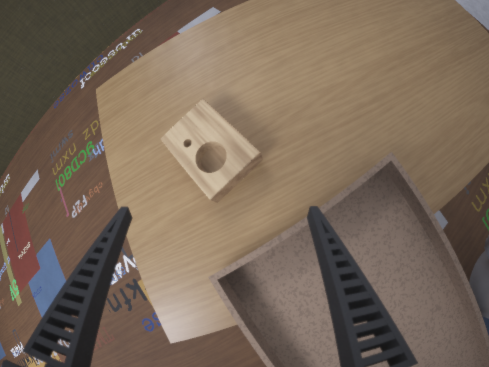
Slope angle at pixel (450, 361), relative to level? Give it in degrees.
0
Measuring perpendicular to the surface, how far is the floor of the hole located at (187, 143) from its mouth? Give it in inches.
0.4
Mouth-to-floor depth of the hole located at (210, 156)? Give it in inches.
0.5
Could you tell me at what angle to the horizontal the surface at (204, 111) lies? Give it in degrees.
0
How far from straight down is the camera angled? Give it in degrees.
16
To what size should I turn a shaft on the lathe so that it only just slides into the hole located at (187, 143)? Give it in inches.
0.3
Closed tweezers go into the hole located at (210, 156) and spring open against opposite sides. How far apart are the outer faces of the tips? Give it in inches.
1.0
